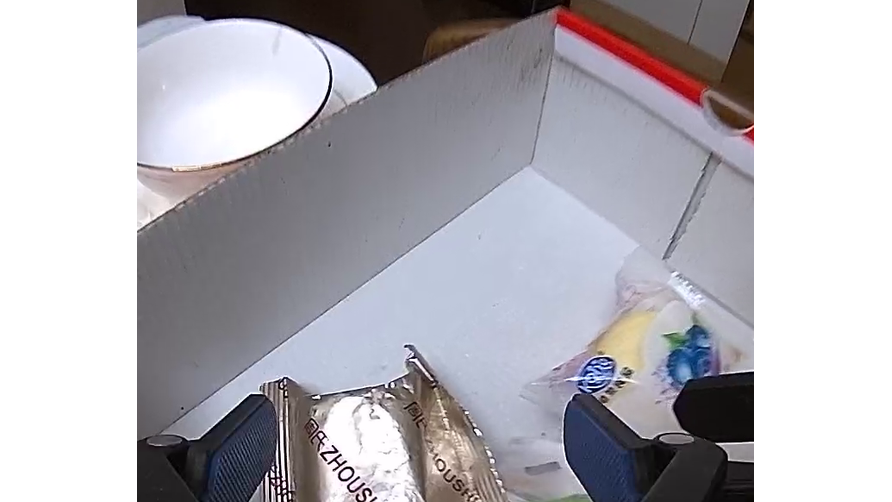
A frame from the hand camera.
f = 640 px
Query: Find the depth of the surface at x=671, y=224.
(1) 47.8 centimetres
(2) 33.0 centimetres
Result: 2
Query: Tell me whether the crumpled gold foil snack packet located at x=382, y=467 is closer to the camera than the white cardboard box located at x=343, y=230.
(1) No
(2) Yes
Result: 2
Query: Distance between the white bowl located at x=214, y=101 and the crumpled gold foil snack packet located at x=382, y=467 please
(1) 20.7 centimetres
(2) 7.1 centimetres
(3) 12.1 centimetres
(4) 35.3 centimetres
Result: 1
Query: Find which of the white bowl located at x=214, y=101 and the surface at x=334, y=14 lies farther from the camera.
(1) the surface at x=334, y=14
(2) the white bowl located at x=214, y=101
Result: 1
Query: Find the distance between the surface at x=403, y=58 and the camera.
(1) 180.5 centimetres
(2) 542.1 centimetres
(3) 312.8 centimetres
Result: 1
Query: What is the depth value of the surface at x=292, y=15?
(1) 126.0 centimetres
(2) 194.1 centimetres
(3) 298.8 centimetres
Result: 2
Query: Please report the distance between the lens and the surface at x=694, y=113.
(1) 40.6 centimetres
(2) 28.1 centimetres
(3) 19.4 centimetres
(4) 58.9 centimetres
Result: 2
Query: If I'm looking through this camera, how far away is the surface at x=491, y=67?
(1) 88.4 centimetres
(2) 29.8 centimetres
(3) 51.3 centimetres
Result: 2
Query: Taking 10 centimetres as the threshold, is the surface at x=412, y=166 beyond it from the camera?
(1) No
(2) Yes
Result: 2
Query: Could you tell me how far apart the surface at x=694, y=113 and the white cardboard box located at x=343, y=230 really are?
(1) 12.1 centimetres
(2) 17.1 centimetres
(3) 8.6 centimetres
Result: 2
